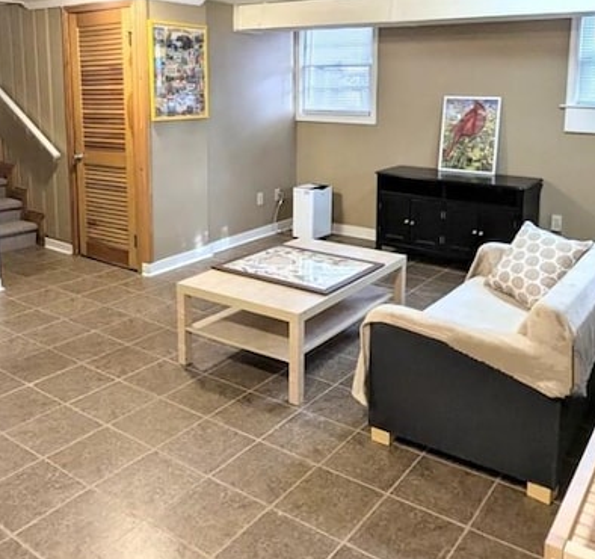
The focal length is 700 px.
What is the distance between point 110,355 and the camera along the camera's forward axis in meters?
4.05

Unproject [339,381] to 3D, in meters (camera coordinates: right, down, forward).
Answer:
(0.22, 0.55, 3.77)

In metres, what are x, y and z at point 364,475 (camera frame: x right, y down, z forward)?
(0.28, 0.81, 2.88)

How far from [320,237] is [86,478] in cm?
425

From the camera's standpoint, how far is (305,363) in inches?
156

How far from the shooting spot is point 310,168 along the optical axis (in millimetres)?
7136

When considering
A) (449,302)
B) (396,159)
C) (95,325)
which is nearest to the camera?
(449,302)

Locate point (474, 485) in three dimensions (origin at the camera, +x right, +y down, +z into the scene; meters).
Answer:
(0.71, 0.83, 2.81)

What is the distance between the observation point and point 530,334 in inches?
102

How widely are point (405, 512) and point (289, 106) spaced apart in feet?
16.8

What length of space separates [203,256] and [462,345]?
384 cm

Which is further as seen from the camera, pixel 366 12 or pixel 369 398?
pixel 366 12

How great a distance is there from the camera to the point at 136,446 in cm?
308

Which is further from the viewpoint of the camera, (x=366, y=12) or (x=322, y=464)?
(x=366, y=12)

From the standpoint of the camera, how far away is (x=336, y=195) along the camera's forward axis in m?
7.02

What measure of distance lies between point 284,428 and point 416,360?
0.76 m

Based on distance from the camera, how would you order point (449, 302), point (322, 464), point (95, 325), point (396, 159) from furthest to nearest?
point (396, 159), point (95, 325), point (449, 302), point (322, 464)

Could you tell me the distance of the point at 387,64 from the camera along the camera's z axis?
640cm

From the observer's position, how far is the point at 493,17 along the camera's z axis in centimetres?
479

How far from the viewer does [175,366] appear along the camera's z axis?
3904mm

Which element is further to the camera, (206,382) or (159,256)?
(159,256)

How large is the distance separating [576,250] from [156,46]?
11.5ft

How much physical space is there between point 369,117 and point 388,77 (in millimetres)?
405
